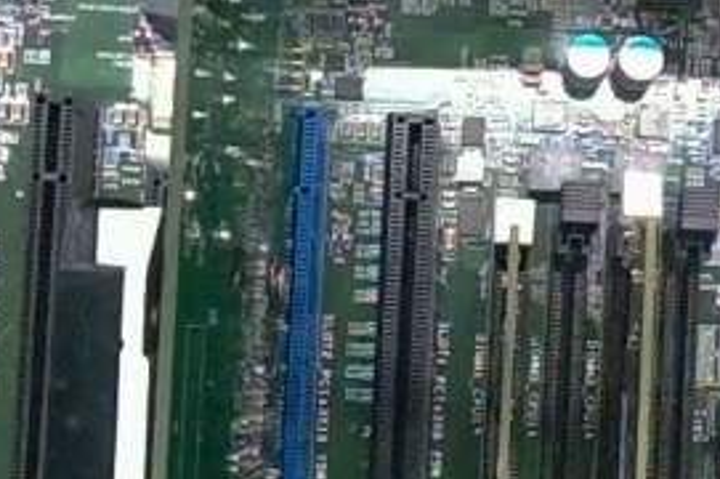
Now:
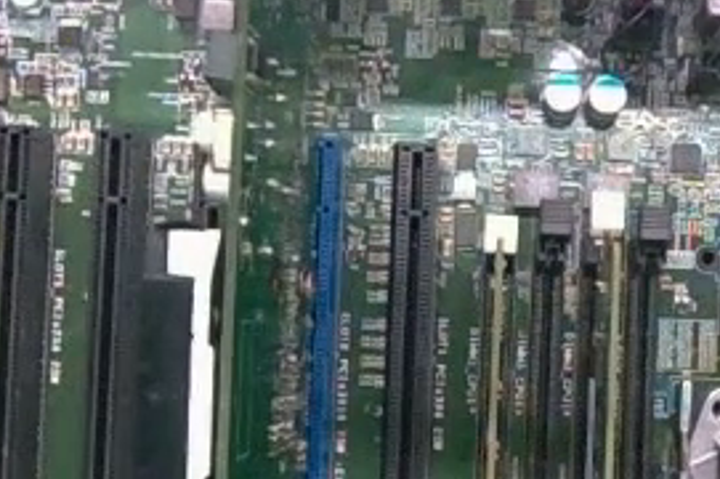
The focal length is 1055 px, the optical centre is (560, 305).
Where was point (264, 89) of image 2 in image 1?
[220, 30]
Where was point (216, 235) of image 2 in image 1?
[156, 214]
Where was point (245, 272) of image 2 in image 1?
[192, 261]
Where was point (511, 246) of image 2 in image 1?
[526, 236]
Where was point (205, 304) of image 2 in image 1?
[139, 302]
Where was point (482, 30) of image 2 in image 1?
out of view
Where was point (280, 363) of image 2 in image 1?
[243, 375]
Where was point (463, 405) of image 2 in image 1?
[467, 425]
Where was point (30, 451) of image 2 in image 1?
out of view
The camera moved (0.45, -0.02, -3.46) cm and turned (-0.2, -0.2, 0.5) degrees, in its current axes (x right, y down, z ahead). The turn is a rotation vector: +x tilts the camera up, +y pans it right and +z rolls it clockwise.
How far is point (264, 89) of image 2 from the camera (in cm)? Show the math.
Match in image 1: (220, 30)
Lens distortion: small
Without the rotation = (220, 30) rotated by (0.2, 0.2, -0.5) degrees = (221, 29)
Parallax in y = 29 - 89 = -60 px
Pixels from centre = 29 - 305 = -276 px
Depth = (focal length * move down - pixels from centre * move ahead) / parallax = (1055 * (-0.02) - (-276) * (-3.46)) / (-60) = (-21.1 - 954.96) / (-60) = -976.06 / (-60) = 16.3 cm
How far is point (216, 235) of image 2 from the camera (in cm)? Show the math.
Match in image 1: (156, 214)
Lens distortion: small
Without the rotation = (156, 214) rotated by (0.2, 0.2, -0.5) degrees = (159, 214)
Parallax in x = 159 - 216 = -57 px
Pixels from centre = 159 - 560 = -401 px
Depth = (focal length * move right - pixels from centre * move ahead) / parallax = (1055 * 0.45 - (-401) * (-3.46)) / (-57) = (474.75 - 1387.46) / (-57) = -912.71 / (-57) = 16.0 cm
